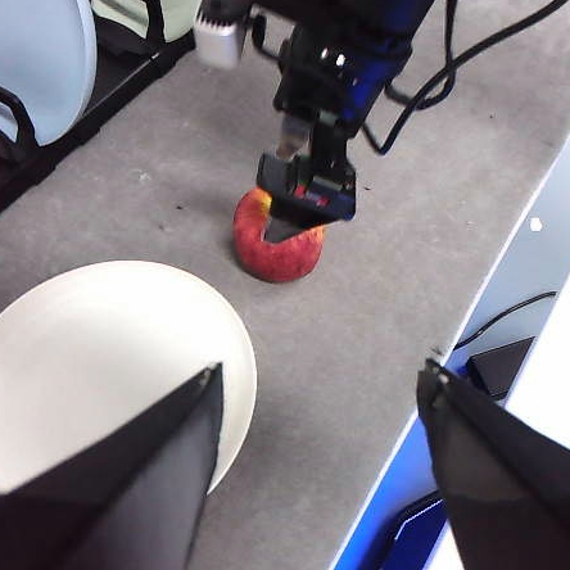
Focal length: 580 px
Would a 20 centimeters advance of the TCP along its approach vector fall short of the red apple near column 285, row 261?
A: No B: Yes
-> B
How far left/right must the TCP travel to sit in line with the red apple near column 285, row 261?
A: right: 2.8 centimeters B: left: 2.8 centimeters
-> B
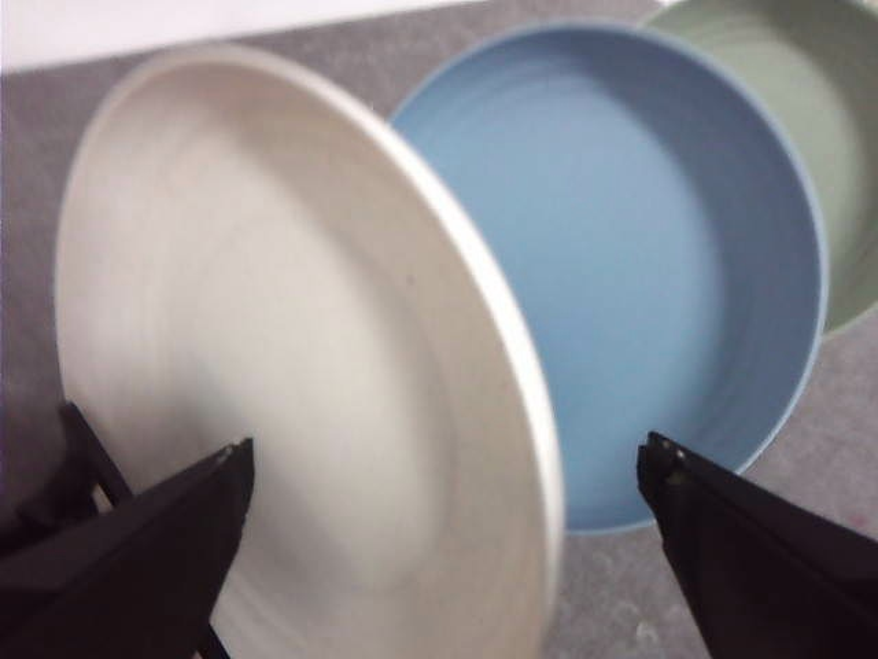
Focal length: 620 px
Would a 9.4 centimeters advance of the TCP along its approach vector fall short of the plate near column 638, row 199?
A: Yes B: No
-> A
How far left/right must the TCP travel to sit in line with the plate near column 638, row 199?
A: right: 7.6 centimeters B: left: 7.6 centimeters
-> A
